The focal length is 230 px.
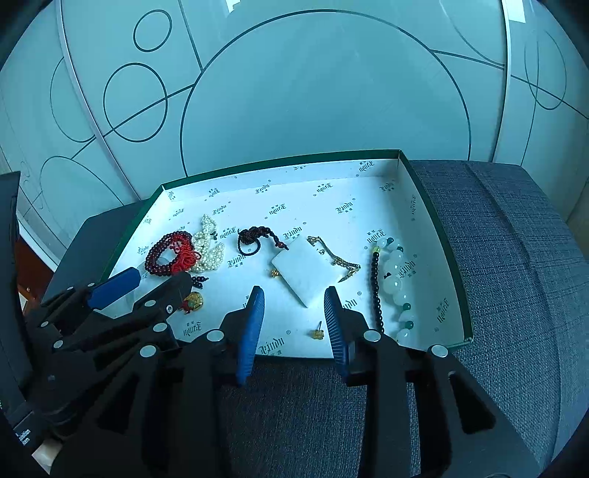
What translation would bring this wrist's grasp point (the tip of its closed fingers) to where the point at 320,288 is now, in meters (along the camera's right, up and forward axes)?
(0.018, -0.001, 0.037)

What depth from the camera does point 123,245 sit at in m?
0.22

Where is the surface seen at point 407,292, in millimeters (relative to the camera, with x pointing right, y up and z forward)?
(85, -41, 153)

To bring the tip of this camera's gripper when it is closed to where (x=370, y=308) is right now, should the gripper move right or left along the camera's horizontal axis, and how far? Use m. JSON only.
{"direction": "right", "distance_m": 0.054}

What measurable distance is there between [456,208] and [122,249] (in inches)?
15.32

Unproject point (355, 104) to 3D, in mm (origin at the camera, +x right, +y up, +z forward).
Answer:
(83, 181, 262)

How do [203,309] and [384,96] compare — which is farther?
[384,96]

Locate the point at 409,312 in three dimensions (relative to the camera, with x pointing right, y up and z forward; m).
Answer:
(0.080, -0.052, 0.138)

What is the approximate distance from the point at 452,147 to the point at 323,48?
251mm

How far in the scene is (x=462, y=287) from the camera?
111 millimetres

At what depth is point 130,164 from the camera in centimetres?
34.4

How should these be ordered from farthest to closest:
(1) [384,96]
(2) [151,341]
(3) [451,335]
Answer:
(1) [384,96] → (3) [451,335] → (2) [151,341]

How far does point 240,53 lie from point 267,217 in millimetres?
222

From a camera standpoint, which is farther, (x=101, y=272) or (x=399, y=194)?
(x=101, y=272)

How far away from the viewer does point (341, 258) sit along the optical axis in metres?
0.18

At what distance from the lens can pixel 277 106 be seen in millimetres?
273

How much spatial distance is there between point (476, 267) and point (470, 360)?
8.3 centimetres

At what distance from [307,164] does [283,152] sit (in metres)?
0.09

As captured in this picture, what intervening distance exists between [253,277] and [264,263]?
0.02 metres

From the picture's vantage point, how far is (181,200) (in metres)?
0.31

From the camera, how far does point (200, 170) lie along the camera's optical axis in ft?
1.17

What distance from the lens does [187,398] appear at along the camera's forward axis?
46 mm

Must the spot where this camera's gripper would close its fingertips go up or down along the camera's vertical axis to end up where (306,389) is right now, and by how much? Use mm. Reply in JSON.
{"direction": "down", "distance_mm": 63}

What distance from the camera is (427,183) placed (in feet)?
0.76

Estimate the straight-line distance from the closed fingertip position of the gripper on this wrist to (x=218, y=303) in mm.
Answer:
86

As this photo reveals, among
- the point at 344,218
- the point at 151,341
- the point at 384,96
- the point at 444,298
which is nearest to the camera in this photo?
the point at 151,341

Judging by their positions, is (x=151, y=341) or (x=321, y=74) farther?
(x=321, y=74)
